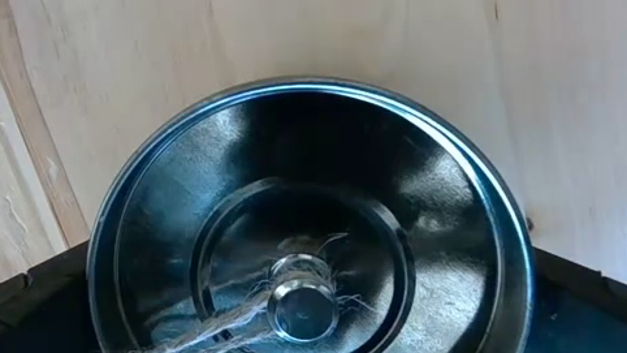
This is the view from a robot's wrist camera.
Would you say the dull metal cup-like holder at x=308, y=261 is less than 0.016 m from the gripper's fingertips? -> No.
